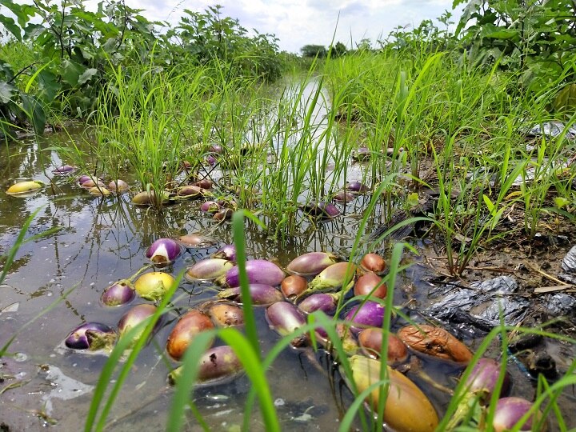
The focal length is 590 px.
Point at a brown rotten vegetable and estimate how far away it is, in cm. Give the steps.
Position in the image: (434, 342)
Edge pixels: (399, 330), (471, 356)
Apparent span = √((471 - 399)² + (356 - 330)²) = 77 px
Physical span ≈ 9.9 cm
Depth = focal length × physical span / apparent span = 590 × 9.9 / 77 = 75.9 cm
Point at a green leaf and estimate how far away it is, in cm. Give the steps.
Position in the image: (34, 112)
Edge pixels: (26, 94), (42, 133)
Apparent span = √((42 - 26)² + (133 - 94)²) = 42 px
Physical span ≈ 11.3 cm
Depth = focal length × physical span / apparent span = 590 × 11.3 / 42 = 158.7 cm
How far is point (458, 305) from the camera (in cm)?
85.1
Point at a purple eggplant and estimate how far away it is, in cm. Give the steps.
Position in the image: (214, 367)
Edge pixels: (168, 380), (239, 359)
Apparent span = √((239 - 168)² + (380 - 359)²) = 74 px
Physical span ≈ 9.1 cm
Depth = focal length × physical span / apparent span = 590 × 9.1 / 74 = 72.6 cm
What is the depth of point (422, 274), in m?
0.95
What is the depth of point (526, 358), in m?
0.75
